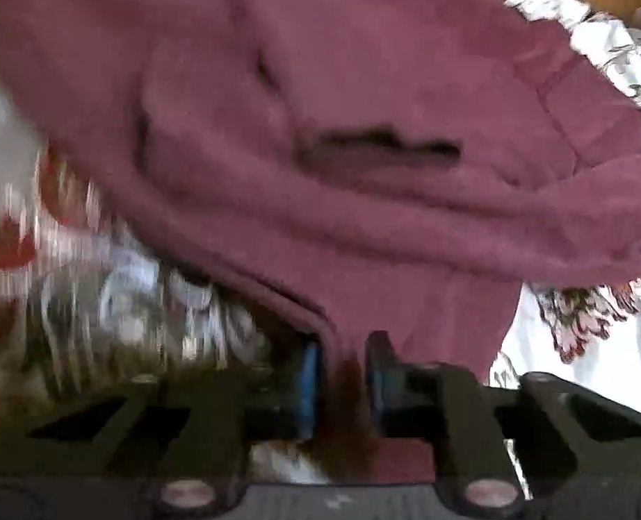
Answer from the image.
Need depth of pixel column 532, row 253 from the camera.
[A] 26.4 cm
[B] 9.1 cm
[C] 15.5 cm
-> A
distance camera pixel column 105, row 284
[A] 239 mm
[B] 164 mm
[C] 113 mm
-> B
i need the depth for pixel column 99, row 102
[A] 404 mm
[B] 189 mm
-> B
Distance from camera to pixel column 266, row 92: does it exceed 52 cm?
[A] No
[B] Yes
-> A
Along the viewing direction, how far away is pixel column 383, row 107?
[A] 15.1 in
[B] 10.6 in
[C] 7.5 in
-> B
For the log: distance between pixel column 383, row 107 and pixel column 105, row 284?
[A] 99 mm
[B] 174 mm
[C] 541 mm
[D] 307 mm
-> B
